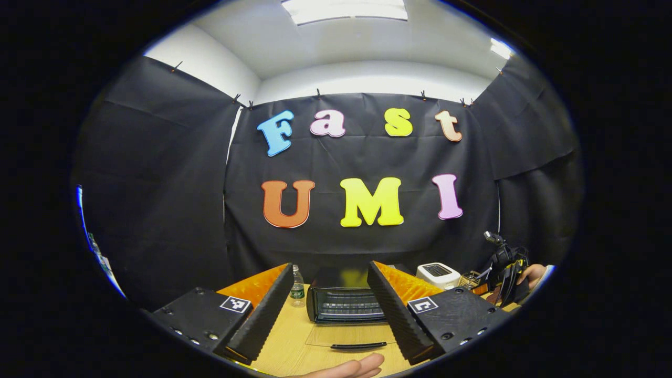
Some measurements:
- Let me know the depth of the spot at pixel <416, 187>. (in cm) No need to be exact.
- Roughly 85 cm
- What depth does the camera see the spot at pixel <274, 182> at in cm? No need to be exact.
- Roughly 91 cm
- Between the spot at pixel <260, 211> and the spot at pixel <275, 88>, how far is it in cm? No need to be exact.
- Roughly 156 cm
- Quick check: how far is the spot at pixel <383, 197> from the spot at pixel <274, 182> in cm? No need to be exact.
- Roughly 61 cm
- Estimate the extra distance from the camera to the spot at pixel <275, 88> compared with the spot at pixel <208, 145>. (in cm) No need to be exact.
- Roughly 70 cm
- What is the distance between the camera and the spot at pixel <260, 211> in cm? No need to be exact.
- Roughly 89 cm
